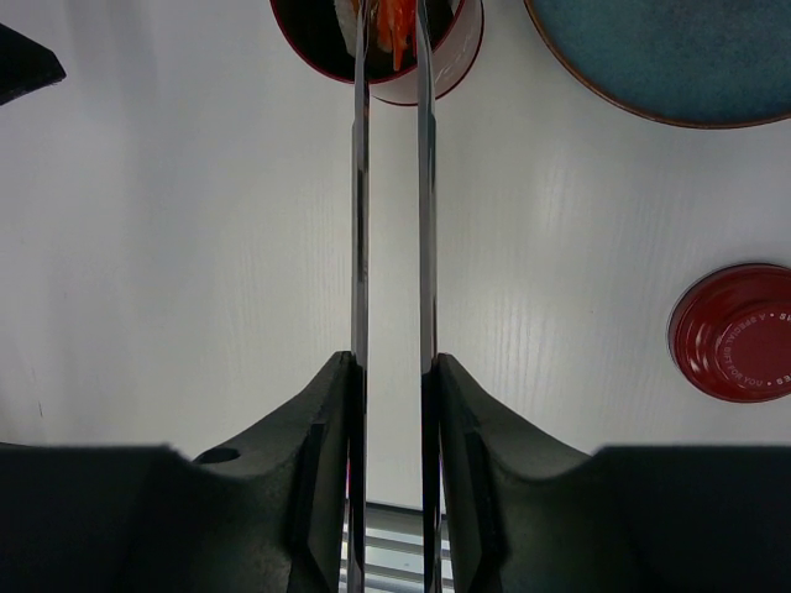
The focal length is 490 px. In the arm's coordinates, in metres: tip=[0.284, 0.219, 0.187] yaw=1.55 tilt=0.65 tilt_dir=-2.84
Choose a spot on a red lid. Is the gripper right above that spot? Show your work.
Red lid: at (729, 336)
Spot straight below the gripper: (461, 262)
Gap right in the image ≈ 0.154 m
Gap up in the image ≈ -0.032 m
Image right, in the arm's axes = (cos(yaw), sin(yaw)) = (cos(1.55), sin(1.55)) = (0.021, 1.000)
Image up, in the arm's axes = (-sin(yaw), cos(yaw)) = (-1.000, 0.021)
Move = gap right × image right + gap up × image up = 0.154 × (0.021, 1.000) + (-0.032) × (-1.000, 0.021) = (0.035, 0.153) m
Goal = tip + move = (0.284, 0.219) + (0.035, 0.153) = (0.319, 0.372) m
Distance to move = √(0.035² + 0.153²) = 0.157 m
Lined up (within 0.02 m)? 0.157 ≥ 0.02, so no
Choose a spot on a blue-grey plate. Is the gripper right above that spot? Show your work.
Blue-grey plate: at (682, 62)
Spot straight below the gripper: (461, 262)
Gap right in the image ≈ 0.113 m
Gap up in the image ≈ 0.111 m
Image right, in the arm's axes = (cos(yaw), sin(yaw)) = (cos(1.55), sin(1.55)) = (0.021, 1.000)
Image up, in the arm's axes = (-sin(yaw), cos(yaw)) = (-1.000, 0.021)
Move = gap right × image right + gap up × image up = 0.113 × (0.021, 1.000) + 0.111 × (-1.000, 0.021) = (-0.109, 0.115) m
Goal = tip + move = (0.284, 0.219) + (-0.109, 0.115) = (0.175, 0.334) m
Distance to move = √((-0.109)² + 0.115²) = 0.158 m
Lined up (within 0.02 m)? 0.158 ≥ 0.02, so no
